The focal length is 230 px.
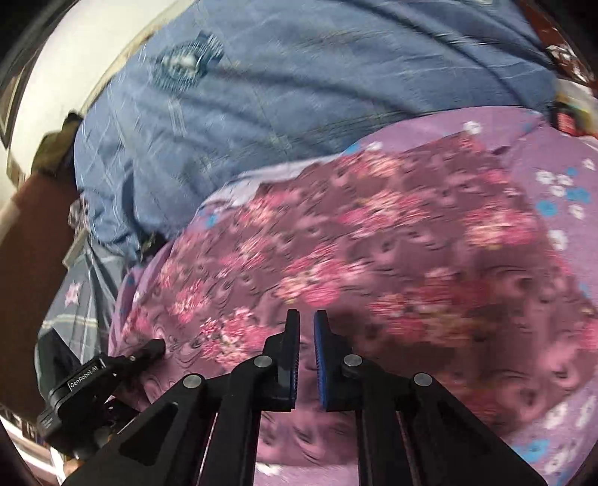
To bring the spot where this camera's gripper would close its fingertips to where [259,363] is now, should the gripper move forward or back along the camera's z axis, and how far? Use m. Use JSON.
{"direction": "back", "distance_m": 0.051}

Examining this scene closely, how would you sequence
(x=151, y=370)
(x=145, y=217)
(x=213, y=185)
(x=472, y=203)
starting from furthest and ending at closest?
(x=145, y=217) > (x=213, y=185) > (x=151, y=370) > (x=472, y=203)

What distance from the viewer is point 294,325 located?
0.353ft

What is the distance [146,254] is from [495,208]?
60.9 cm

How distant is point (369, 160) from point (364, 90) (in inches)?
5.24

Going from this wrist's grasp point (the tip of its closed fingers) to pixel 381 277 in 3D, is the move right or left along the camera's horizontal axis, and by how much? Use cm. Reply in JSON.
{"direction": "right", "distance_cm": 5.2}

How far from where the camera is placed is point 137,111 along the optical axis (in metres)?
0.320

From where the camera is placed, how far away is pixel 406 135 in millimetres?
256

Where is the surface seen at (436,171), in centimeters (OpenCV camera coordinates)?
(13.7, -8.5, 19.6)

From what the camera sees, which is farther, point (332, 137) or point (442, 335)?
point (332, 137)

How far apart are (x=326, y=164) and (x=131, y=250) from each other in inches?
19.10

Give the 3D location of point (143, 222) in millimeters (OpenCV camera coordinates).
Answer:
(-387, -79, 462)

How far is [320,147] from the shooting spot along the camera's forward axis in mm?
324

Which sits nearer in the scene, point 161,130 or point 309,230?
point 309,230

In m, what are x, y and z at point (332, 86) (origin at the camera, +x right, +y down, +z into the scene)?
(0.042, -0.240, 0.264)

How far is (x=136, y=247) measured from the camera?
45.3cm

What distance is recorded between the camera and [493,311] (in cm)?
9.7

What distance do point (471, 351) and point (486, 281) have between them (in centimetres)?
4.5

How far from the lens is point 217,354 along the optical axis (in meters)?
0.170

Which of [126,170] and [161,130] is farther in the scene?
[126,170]

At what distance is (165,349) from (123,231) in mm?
456

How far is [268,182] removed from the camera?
1.045ft

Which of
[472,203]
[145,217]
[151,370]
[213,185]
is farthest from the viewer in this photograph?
[145,217]

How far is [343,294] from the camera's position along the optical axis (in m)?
0.158

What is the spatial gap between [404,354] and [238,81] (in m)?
0.398

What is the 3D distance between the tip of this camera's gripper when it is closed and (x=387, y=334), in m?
0.051

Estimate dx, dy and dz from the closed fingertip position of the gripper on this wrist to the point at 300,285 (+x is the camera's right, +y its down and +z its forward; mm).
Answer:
(-3, -13, 52)
